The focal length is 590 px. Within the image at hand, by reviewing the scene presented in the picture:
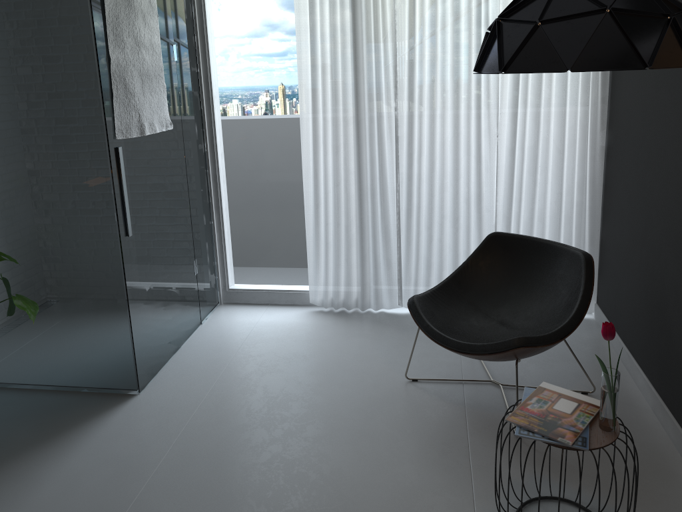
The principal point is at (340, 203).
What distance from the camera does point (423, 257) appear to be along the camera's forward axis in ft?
12.6

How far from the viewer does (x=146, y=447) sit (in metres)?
2.60

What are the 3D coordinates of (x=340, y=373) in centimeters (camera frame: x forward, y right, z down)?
(316, -1, 91)

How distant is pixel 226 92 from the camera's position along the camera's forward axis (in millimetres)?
3895

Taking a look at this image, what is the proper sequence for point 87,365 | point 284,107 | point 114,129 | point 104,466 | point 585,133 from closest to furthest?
point 104,466 → point 114,129 → point 87,365 → point 585,133 → point 284,107

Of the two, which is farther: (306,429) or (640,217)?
(640,217)

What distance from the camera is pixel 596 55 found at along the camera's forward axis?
1.44m

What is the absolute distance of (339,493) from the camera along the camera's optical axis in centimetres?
227

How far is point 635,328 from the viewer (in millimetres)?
2982

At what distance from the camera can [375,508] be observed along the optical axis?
2190mm

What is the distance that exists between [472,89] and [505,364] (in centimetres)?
160

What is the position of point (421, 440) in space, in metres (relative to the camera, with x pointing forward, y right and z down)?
(2.58, 0.35, 1.04)

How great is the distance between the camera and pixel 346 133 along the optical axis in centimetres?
369

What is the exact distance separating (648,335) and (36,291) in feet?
9.92

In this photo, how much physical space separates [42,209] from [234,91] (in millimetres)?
1470

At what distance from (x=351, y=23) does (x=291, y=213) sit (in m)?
1.31

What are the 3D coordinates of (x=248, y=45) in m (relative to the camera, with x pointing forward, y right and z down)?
(3.80, -0.60, -1.02)

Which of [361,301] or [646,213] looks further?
[361,301]

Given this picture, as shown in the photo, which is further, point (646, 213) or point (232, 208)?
point (232, 208)

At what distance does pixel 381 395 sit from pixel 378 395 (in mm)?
17

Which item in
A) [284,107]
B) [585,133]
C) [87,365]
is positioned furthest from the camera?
[284,107]

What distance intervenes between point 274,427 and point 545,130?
227cm

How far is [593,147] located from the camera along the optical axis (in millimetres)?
3497
